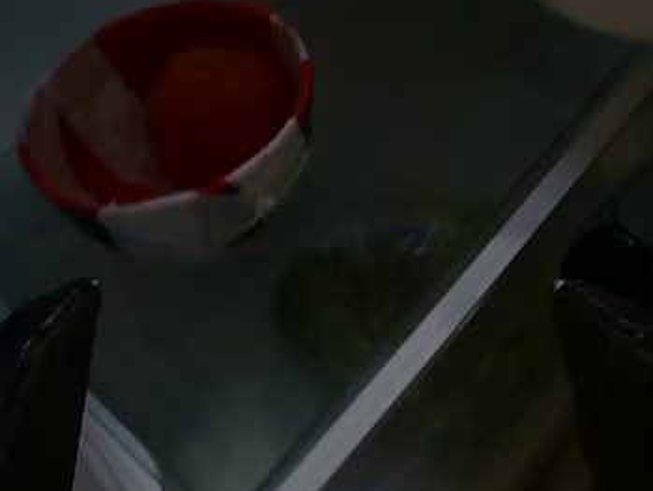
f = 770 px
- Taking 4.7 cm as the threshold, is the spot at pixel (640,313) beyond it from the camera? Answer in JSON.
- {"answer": true}
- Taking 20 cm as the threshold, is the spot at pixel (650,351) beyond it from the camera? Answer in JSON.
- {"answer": false}
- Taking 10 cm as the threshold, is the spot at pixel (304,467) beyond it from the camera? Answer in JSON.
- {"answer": true}
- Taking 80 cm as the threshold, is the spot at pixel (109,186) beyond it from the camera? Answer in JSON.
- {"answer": false}
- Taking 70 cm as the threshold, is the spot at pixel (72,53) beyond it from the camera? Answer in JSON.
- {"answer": false}
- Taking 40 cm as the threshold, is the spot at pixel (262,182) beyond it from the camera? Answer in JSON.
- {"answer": false}
